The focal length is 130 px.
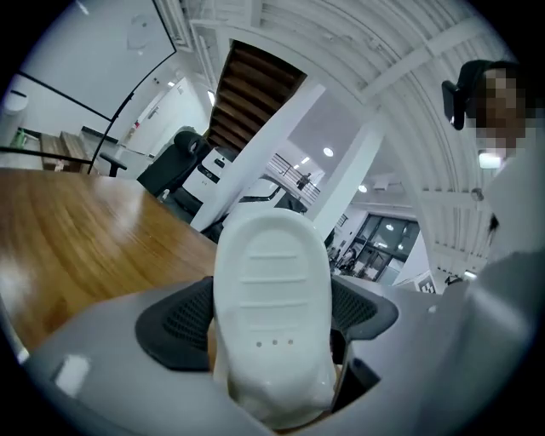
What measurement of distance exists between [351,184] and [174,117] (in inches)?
164.32

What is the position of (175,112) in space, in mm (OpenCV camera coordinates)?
(-2448, -2630, 2253)

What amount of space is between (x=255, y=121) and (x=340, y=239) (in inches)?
317.05

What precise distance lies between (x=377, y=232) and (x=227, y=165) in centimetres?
843.2

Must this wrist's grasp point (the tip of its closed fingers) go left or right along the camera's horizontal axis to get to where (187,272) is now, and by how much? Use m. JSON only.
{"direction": "left", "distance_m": 0.231}

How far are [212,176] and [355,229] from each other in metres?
8.600

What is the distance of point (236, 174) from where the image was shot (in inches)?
45.22

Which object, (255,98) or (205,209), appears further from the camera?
(255,98)

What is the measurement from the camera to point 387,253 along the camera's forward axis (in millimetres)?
5131

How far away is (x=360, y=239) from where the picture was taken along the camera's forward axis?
23.085ft

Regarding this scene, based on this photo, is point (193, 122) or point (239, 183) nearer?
point (239, 183)

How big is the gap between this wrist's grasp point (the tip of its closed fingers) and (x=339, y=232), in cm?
899.5

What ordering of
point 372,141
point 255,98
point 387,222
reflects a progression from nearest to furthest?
1. point 372,141
2. point 255,98
3. point 387,222

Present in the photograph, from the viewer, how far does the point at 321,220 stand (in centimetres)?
106.6

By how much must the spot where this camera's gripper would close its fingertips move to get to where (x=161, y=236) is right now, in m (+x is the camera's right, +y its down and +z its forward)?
(-0.352, 0.009, 0.213)

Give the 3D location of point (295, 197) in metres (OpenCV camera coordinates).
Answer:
(0.264, -0.212, 1.468)

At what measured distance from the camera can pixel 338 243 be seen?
765.4cm

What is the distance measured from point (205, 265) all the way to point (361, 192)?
333.97 inches

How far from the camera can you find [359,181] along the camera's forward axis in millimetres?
1085

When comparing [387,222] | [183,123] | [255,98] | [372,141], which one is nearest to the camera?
[372,141]

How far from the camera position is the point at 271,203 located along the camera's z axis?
1.418m

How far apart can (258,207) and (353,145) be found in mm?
1324

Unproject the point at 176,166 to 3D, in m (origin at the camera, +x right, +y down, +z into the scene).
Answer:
(-0.578, -0.301, 0.643)

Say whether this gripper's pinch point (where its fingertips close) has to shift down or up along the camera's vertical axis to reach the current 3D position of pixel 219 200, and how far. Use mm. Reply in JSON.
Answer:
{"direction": "up", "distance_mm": 207}

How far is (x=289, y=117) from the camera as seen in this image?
1.290 m

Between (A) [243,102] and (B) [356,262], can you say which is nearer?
(A) [243,102]

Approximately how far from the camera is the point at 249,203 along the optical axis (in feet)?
4.641
